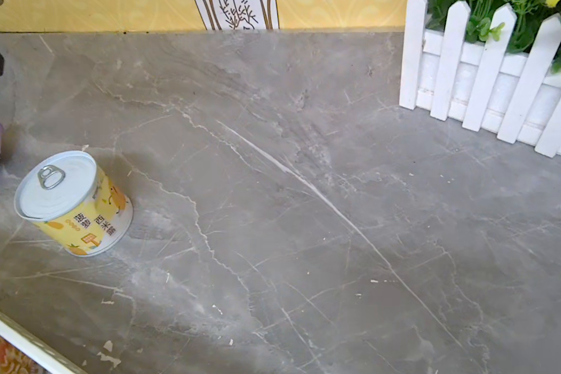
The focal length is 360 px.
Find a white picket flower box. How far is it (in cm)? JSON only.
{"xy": [495, 90], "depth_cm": 34.2}
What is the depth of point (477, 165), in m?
0.36
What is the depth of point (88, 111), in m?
0.48
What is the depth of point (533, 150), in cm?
36.3
